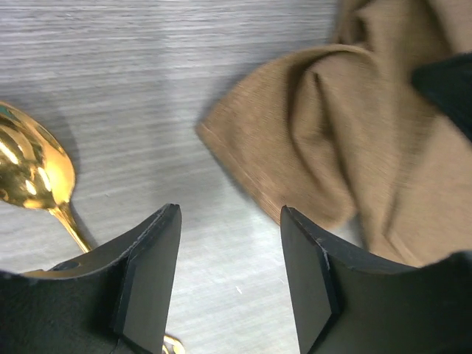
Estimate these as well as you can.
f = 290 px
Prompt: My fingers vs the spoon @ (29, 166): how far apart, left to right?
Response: 3.8 inches left

